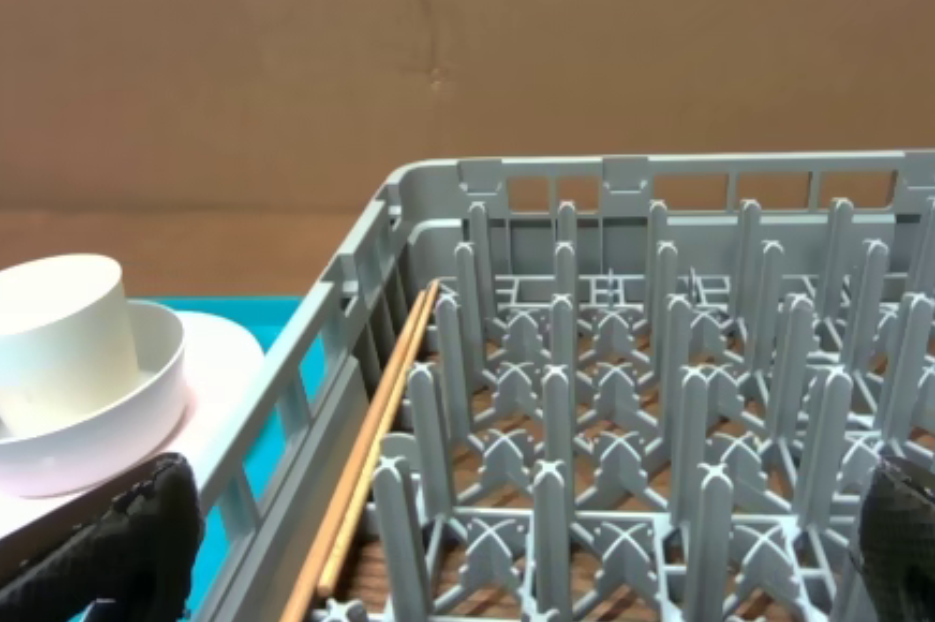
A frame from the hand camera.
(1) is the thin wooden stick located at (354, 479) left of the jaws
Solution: Yes.
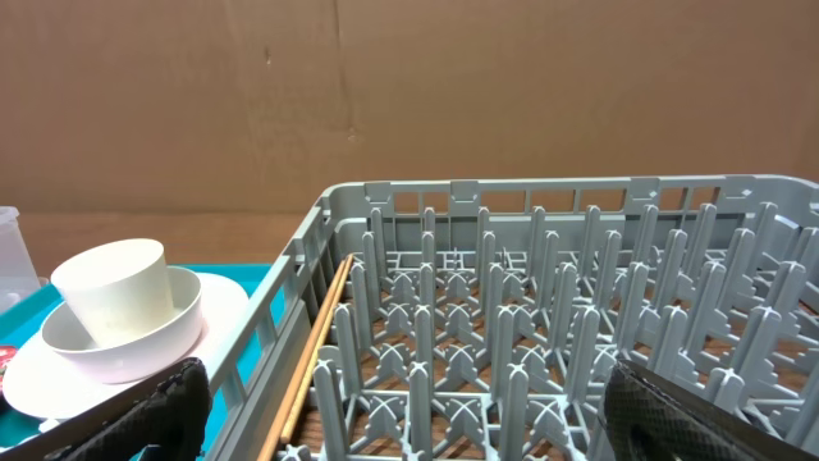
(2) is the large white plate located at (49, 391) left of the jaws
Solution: Yes.
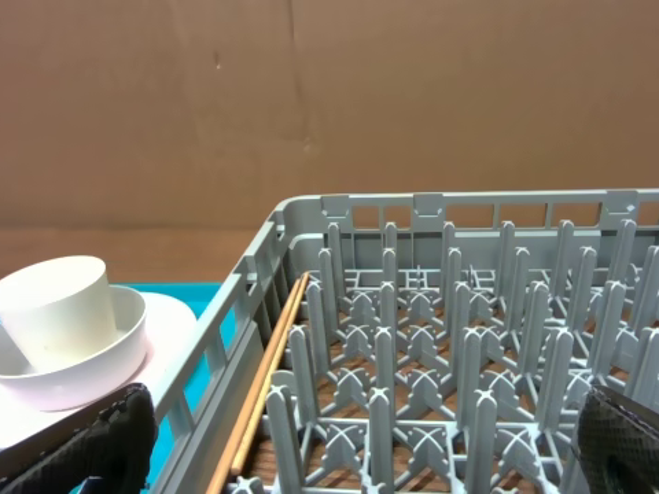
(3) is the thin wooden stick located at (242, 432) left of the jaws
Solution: Yes.
